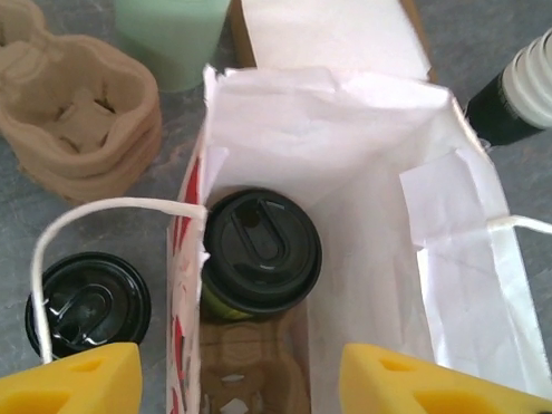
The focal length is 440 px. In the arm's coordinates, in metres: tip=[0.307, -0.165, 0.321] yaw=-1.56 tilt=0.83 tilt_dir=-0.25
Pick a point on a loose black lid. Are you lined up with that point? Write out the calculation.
Loose black lid: pixel (89, 305)
Spot straight below the gripper: (197, 362)
Offset right in the image ~ -0.048 m
Offset up in the image ~ 0.041 m
Image right, in the arm's axes = (cos(yaw), sin(yaw)) = (cos(-1.56), sin(-1.56)) = (0.011, -1.000)
Image up, in the arm's axes = (-sin(yaw), cos(yaw)) = (1.000, 0.011)
Move = offset right * image right + offset up * image up = -0.048 * (0.011, -1.000) + 0.041 * (1.000, 0.011) = (0.040, 0.048) m
New position = tip + move = (0.307, -0.165) + (0.040, 0.048) = (0.347, -0.117) m
Distance to move = sqrt(0.040**2 + 0.048**2) = 0.062 m
Lined up (within 0.02 m)? 0.062 >= 0.02, so no
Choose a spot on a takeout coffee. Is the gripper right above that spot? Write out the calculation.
Takeout coffee: pixel (261, 251)
Spot straight below the gripper: (197, 362)
Offset right in the image ~ 0.065 m
Offset up in the image ~ 0.068 m
Image right, in the arm's axes = (cos(yaw), sin(yaw)) = (cos(-1.56), sin(-1.56)) = (0.011, -1.000)
Image up, in the arm's axes = (-sin(yaw), cos(yaw)) = (1.000, 0.011)
Move = offset right * image right + offset up * image up = 0.065 * (0.011, -1.000) + 0.068 * (1.000, 0.011) = (0.069, -0.064) m
New position = tip + move = (0.307, -0.165) + (0.069, -0.064) = (0.376, -0.229) m
Distance to move = sqrt(0.069**2 + (-0.064)**2) = 0.094 m
Lined up (within 0.02 m)? 0.094 >= 0.02, so no
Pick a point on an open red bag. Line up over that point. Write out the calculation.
Open red bag: pixel (374, 190)
Spot straight below the gripper: (197, 362)
Offset right in the image ~ 0.116 m
Offset up in the image ~ 0.095 m
Image right, in the arm's axes = (cos(yaw), sin(yaw)) = (cos(-1.56), sin(-1.56)) = (0.011, -1.000)
Image up, in the arm's axes = (-sin(yaw), cos(yaw)) = (1.000, 0.011)
Move = offset right * image right + offset up * image up = 0.116 * (0.011, -1.000) + 0.095 * (1.000, 0.011) = (0.096, -0.115) m
New position = tip + move = (0.307, -0.165) + (0.096, -0.115) = (0.403, -0.280) m
Distance to move = sqrt(0.096**2 + (-0.115)**2) = 0.150 m
Lined up to begin with (within 0.02 m)? 0.150 >= 0.02, so no
